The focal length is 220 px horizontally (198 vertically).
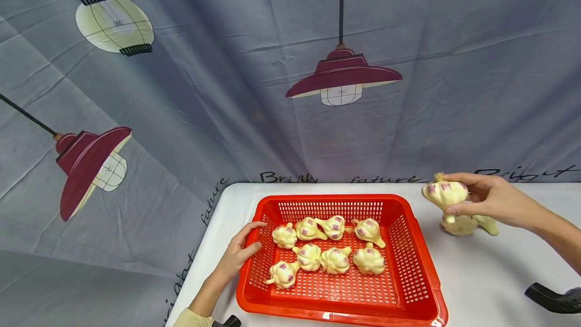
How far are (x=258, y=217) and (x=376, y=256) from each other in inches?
10.64

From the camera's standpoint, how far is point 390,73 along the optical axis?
374 mm

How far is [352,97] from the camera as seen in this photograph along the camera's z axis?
414 millimetres

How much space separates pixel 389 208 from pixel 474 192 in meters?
0.161

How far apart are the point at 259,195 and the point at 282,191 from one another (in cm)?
8.2

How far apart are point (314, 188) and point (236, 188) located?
0.270 meters

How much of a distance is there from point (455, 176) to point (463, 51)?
0.224 metres

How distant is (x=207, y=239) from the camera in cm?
61.4

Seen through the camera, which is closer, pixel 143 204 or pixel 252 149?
pixel 143 204

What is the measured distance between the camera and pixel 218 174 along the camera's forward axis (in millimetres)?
714

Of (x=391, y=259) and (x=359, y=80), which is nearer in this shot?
(x=359, y=80)

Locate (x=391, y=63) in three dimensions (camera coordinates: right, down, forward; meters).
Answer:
(0.180, -0.186, 0.362)

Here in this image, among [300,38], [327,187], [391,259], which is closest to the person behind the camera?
[300,38]

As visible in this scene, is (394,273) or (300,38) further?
(394,273)

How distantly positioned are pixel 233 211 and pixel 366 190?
40.6cm

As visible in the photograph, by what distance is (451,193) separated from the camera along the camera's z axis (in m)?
0.352

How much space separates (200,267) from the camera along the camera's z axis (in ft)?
1.812

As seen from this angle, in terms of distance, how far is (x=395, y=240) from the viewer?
48.0 centimetres

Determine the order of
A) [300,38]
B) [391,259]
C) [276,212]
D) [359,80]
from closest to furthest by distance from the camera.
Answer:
[300,38], [359,80], [391,259], [276,212]

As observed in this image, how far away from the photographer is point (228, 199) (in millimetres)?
718

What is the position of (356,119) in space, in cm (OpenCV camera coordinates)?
(15.4, -10.3, 45.5)

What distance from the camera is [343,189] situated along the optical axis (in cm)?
63.0

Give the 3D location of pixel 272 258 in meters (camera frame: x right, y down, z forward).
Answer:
(-0.027, 0.255, 0.522)
